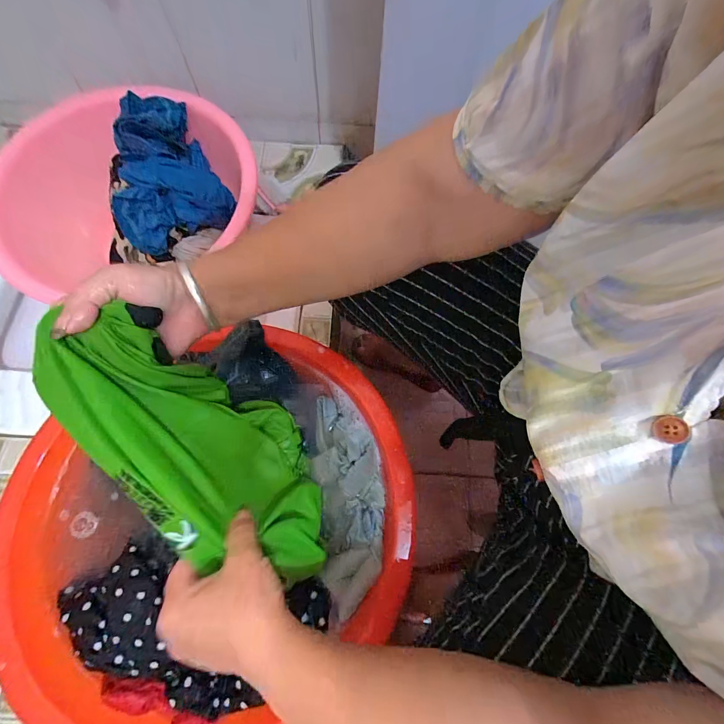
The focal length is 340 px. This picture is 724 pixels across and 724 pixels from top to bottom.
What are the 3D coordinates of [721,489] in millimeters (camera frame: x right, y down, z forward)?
(145, 51, 137)

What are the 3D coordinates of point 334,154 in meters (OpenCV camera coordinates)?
(-0.055, -0.404, 0.656)

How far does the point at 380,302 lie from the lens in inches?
13.20

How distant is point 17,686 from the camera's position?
307mm

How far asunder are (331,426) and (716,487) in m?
0.332

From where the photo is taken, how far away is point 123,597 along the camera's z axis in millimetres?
334

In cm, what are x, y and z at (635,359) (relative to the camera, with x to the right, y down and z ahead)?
(12.7, -0.1, 15.8)

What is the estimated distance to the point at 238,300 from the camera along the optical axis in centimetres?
27.9

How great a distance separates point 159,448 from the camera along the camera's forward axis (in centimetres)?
25.9

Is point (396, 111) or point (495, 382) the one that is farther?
point (396, 111)

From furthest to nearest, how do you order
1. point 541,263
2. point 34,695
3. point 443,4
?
point 34,695
point 443,4
point 541,263

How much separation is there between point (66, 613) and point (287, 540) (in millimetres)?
235

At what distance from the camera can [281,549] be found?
11.82 inches

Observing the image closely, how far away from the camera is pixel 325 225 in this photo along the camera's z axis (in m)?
0.262

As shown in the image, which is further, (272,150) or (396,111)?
(272,150)

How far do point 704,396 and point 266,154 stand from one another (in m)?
0.749

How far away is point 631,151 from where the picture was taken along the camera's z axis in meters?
0.141

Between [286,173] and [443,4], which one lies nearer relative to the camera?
[443,4]

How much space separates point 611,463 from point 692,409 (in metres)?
0.040

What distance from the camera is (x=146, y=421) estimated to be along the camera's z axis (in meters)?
0.257

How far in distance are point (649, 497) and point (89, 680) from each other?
0.490 m

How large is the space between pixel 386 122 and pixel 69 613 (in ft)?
2.161

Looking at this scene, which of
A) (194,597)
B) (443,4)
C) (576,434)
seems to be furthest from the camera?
(443,4)
